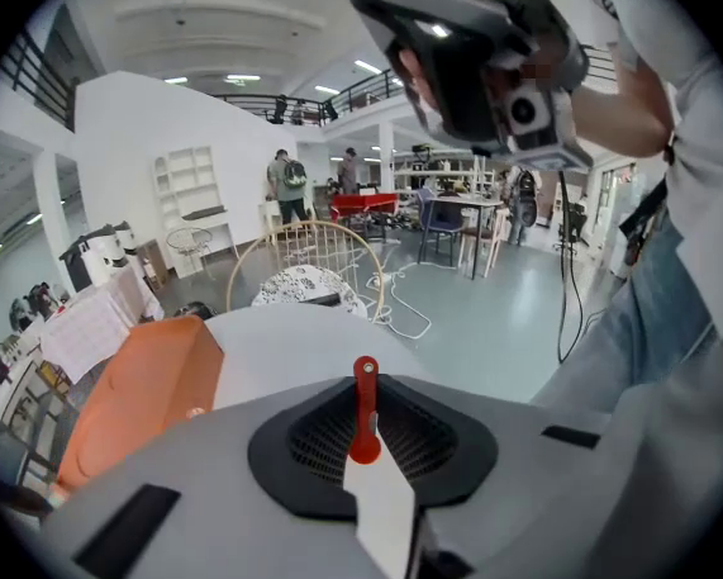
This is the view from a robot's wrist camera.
In camera coordinates, the slim red utility knife at (x=364, y=404) has a depth of 0.10 metres.
The camera is separated from the surface at (x=208, y=283) by 1.95 metres.
Between the surface at (x=288, y=209) and the surface at (x=517, y=278), the lens is nearest to the surface at (x=517, y=278).
Seen from the camera, the surface at (x=296, y=189) lies at a depth of 2.70 metres.
In the real scene, the surface at (x=208, y=283) and the slim red utility knife at (x=364, y=404) are separated by 2.61 metres, point to point.
Measured from the camera, the surface at (x=505, y=324) is 1.17 metres away.
distance from the surface at (x=505, y=324) to the surface at (x=517, y=278) is roughly 0.91 metres
